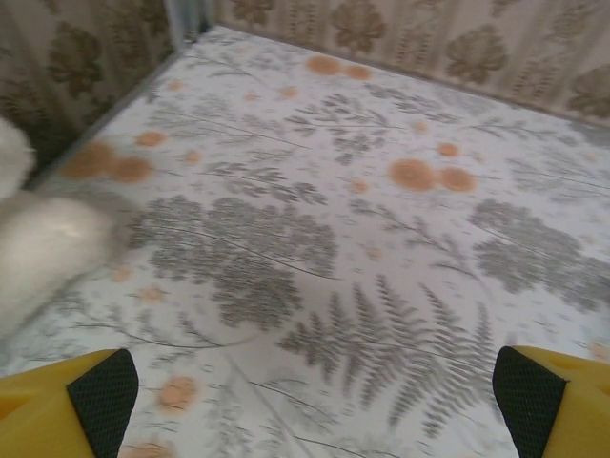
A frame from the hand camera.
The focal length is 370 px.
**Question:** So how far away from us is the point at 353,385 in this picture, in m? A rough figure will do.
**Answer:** 0.22

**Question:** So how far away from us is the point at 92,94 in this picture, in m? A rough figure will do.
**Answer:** 0.40

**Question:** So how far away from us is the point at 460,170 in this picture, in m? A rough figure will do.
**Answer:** 0.34

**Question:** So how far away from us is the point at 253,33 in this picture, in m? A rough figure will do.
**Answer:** 0.48

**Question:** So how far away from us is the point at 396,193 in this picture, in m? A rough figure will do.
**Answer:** 0.32

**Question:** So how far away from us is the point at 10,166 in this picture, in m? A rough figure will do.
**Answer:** 0.17

